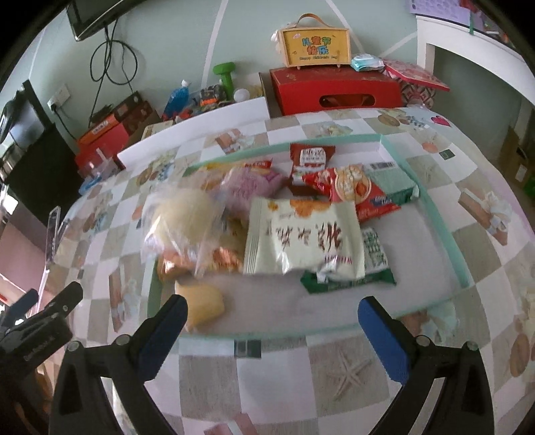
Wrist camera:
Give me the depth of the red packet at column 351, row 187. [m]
Looks like 0.164 metres.
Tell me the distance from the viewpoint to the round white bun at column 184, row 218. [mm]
Approximately 142 millimetres.
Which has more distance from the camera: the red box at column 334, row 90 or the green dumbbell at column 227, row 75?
The more distant is the green dumbbell.
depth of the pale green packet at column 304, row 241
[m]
Estimated at 0.147 metres.
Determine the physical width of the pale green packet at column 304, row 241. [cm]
I'd say 5.3 centimetres.
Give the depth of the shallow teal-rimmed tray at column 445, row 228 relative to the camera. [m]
It's 0.148 metres away.
